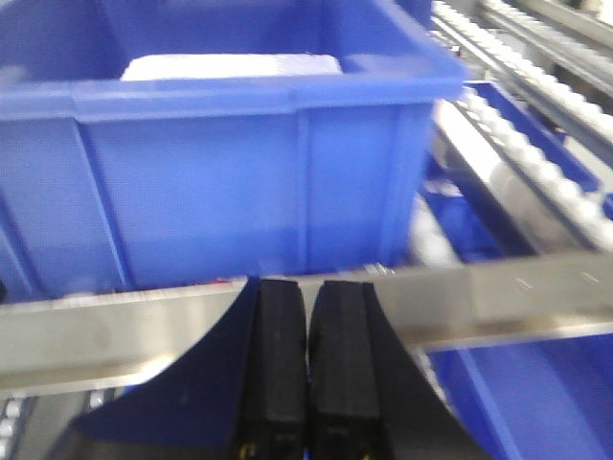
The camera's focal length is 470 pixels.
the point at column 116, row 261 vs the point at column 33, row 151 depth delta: 5.1 cm.
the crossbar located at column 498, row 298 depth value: 39.4 cm.
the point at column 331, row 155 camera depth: 32.8 cm.
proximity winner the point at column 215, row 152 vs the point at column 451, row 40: The point at column 215, row 152.
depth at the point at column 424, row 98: 30.0 cm.
